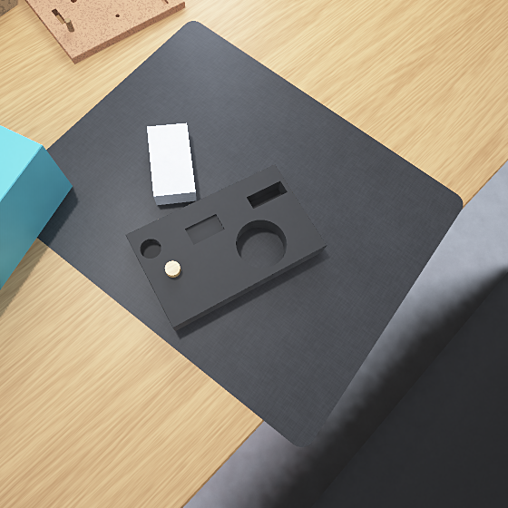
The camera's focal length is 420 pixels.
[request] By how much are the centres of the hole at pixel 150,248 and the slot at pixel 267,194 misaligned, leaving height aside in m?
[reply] 0.136 m.
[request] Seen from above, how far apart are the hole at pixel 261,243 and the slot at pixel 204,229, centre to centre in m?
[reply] 0.061 m.
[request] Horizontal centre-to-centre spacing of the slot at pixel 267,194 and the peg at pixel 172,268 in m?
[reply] 0.129 m.
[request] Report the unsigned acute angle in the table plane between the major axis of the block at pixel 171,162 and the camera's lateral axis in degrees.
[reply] 81 degrees.
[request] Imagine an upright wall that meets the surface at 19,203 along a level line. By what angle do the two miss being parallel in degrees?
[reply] 0 degrees.
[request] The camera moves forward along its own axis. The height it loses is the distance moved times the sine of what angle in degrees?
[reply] 72 degrees.
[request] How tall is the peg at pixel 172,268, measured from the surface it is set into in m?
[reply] 0.008 m.
